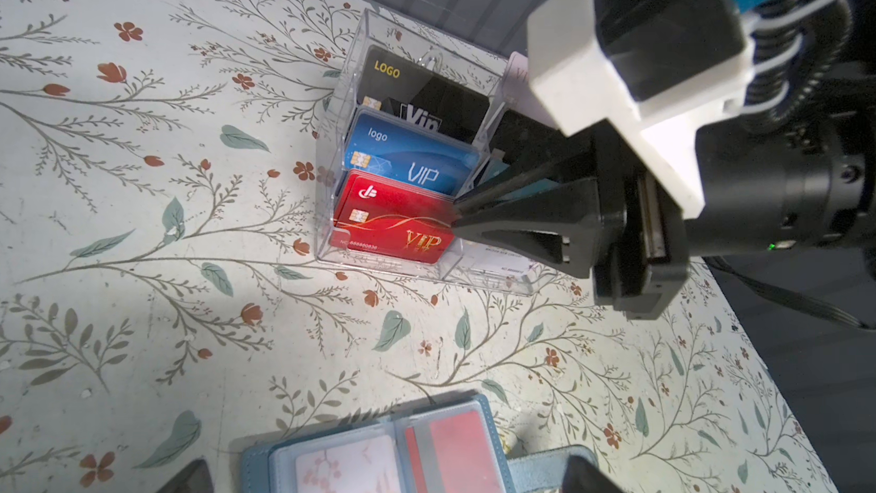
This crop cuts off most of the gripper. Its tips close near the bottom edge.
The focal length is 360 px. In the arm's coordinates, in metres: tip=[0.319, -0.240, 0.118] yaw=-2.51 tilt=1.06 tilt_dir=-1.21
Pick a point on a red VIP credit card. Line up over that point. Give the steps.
Red VIP credit card: pixel (394, 218)
Spot straight below the gripper: (294, 490)
Gap right in the image: about 0.040 m
Gap up in the image: about 0.144 m
Image right, in the arm's axes = (cos(yaw), sin(yaw)) = (cos(-2.51), sin(-2.51)) = (-0.807, -0.590)
Image up, in the arm's axes = (-sin(yaw), cos(yaw)) = (0.590, -0.807)
Move = gap right * image right + gap up * image up = 0.040 * (-0.807, -0.590) + 0.144 * (0.590, -0.807) = (0.053, -0.140) m
Target = tip + move = (0.319, -0.240) + (0.053, -0.140) = (0.372, -0.380) m
Length of the move = sqrt(0.053^2 + (-0.140)^2) = 0.150 m
Lined up before the move (within 0.02 m)? 0.150 >= 0.02, so no
